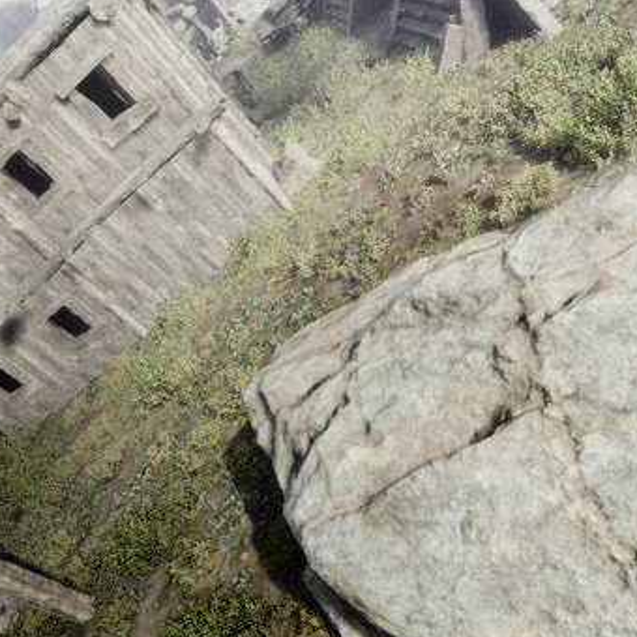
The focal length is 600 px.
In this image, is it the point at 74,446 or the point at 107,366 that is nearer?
the point at 74,446

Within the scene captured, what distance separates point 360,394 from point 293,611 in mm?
2881

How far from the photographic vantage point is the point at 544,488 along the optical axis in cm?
405

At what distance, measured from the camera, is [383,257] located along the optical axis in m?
10.2

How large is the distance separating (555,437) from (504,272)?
1.35m

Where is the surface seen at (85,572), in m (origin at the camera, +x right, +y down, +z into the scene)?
(-3.89, 4.25, 9.42)

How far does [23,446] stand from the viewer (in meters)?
14.6

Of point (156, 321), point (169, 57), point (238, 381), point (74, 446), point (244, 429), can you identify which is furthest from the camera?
point (156, 321)

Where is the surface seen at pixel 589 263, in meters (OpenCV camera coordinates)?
(1.91, -0.36, 4.38)

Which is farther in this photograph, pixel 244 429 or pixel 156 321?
pixel 156 321

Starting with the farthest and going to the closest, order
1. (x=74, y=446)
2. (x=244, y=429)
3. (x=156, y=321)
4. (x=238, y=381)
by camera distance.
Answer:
(x=156, y=321), (x=74, y=446), (x=238, y=381), (x=244, y=429)

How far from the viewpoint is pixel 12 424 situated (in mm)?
15067

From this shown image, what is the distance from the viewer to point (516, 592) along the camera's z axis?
159 inches

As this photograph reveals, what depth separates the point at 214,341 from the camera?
1153 centimetres

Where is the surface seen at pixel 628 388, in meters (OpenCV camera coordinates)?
(2.04, 0.49, 3.99)

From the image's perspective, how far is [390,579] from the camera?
4.51m

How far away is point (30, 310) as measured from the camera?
13.9 metres

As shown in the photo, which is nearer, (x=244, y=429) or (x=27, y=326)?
(x=244, y=429)

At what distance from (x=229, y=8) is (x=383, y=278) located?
30.6m

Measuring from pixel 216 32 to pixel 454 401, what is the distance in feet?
116

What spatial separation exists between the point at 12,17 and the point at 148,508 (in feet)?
296

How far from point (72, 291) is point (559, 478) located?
12358 millimetres

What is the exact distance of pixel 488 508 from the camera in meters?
4.20
